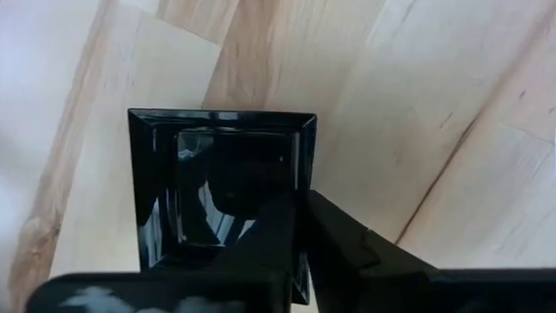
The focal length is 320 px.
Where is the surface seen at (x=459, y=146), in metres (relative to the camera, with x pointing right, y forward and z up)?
(0.055, 0.097, 0.003)

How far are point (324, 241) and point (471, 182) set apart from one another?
5.4 cm

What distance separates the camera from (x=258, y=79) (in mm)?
107

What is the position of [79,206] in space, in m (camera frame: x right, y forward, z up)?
(-0.084, 0.133, -0.021)

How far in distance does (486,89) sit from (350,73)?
3.9cm

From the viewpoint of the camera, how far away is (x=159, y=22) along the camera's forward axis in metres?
0.111

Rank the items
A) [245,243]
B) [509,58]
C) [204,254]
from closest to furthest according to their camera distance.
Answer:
[245,243], [509,58], [204,254]

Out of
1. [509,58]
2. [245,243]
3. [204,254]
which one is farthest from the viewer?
[204,254]

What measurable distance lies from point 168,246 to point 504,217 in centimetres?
11.2

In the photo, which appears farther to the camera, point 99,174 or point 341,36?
point 99,174

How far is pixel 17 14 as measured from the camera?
0.123 m

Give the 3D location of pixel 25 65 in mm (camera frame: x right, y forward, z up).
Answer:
(-102, 126, 37)

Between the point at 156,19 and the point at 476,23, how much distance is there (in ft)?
0.335

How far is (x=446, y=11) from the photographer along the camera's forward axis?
91 millimetres

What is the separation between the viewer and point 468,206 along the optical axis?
0.326 feet

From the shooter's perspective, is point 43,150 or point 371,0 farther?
point 43,150

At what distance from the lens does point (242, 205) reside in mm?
109

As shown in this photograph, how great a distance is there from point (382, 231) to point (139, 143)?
0.086 meters

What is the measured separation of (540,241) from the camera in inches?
3.81

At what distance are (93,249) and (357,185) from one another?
114 mm

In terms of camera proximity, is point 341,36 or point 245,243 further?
point 341,36

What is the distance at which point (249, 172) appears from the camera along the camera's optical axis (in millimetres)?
106

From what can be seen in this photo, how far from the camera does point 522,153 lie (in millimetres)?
94
